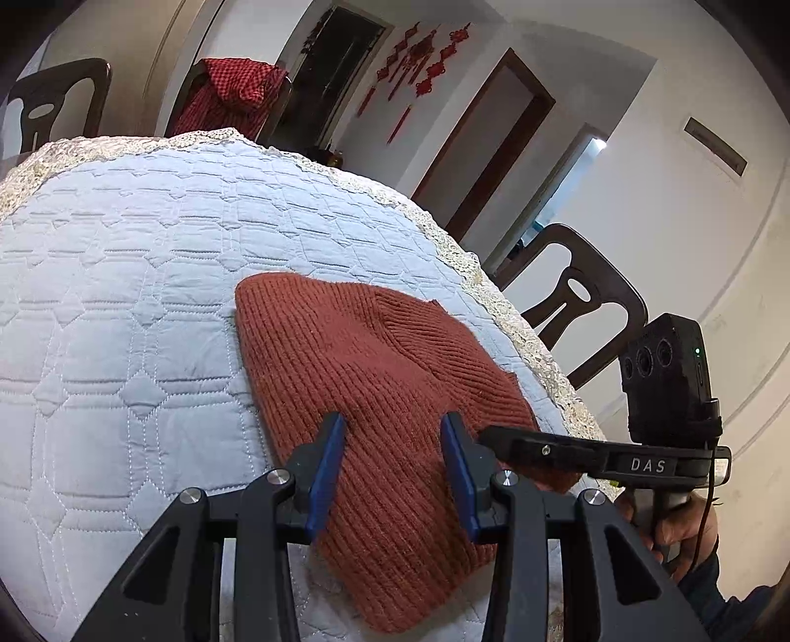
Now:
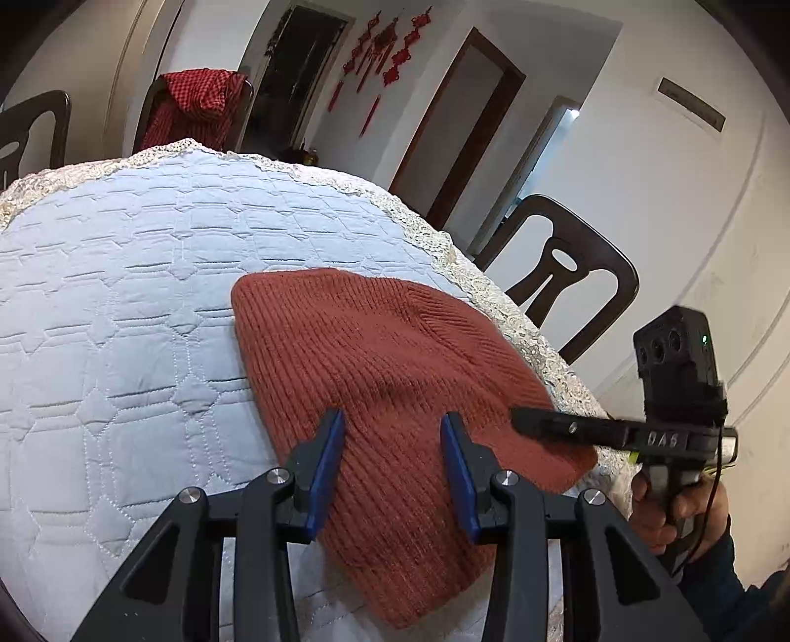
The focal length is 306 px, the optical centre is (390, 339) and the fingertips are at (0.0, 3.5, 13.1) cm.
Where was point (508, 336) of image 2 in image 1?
[526, 359]
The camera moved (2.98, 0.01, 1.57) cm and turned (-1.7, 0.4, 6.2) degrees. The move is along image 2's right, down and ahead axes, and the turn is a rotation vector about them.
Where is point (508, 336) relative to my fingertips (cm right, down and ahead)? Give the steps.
Same point in image 1: (526, 359)
Lens distortion: too large to triangulate
Depth by eye ~ 32.7 cm
Right of the camera ~ 13.3 cm
Down from the camera ~ -0.4 cm
Offset = (right, down, depth) - fingertips = (13.3, -0.4, 32.7) - (0.0, 3.5, 13.1) = (13.3, -3.9, 19.6) cm
Between the fingers? no
